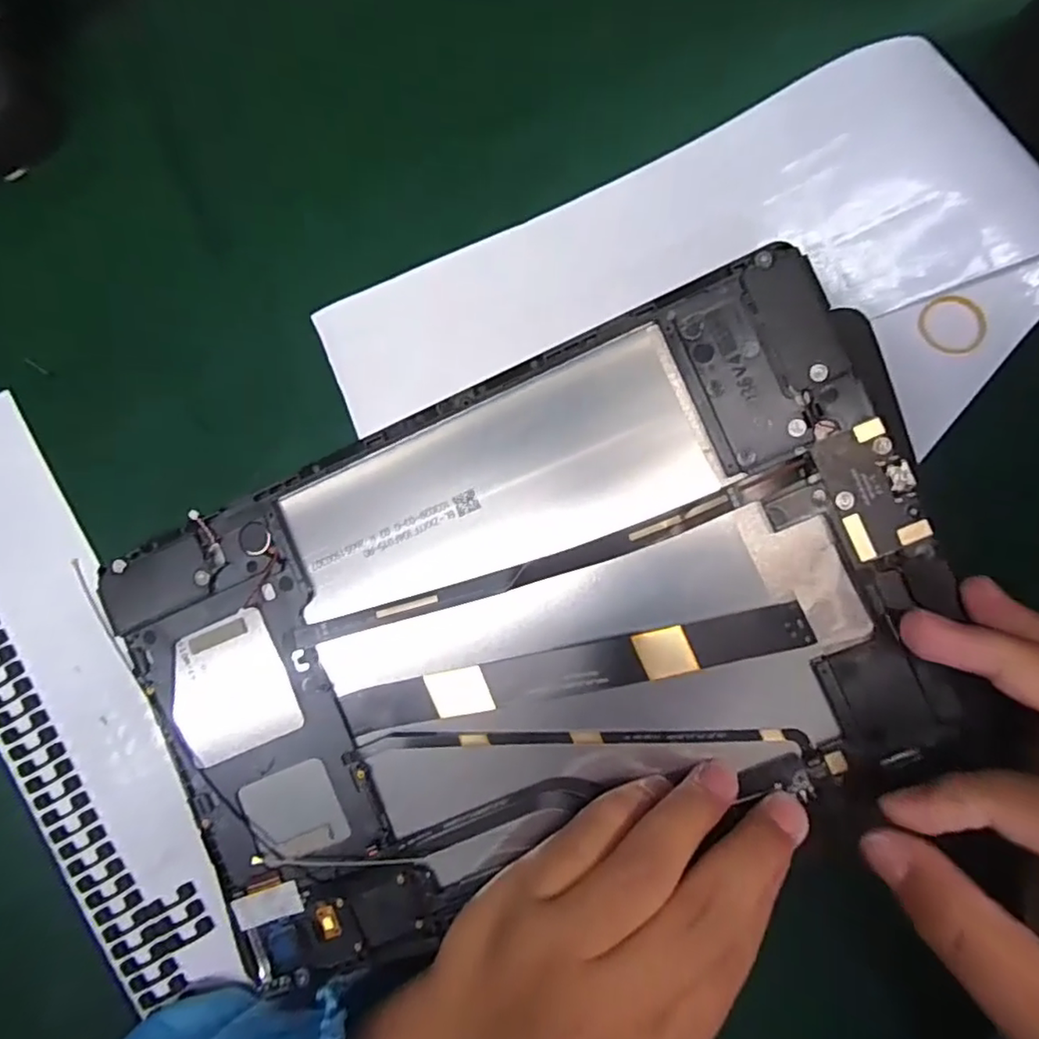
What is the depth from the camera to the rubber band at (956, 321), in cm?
18.9
